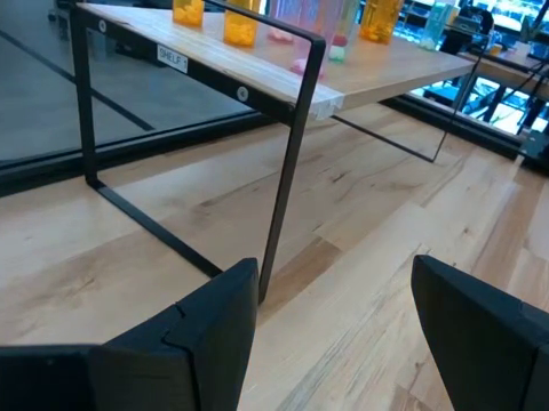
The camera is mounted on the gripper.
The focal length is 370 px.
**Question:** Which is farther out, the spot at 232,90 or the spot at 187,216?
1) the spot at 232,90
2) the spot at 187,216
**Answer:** 2) the spot at 187,216

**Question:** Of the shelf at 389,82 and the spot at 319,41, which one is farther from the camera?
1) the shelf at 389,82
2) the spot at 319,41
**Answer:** 1) the shelf at 389,82

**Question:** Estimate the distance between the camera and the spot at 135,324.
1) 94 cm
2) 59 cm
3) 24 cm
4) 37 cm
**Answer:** 3) 24 cm

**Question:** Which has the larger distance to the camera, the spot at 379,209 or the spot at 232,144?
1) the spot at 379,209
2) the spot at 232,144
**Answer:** 2) the spot at 232,144

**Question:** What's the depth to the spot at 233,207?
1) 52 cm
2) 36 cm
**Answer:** 2) 36 cm

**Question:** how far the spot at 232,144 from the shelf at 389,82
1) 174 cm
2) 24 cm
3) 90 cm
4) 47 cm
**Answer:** 2) 24 cm

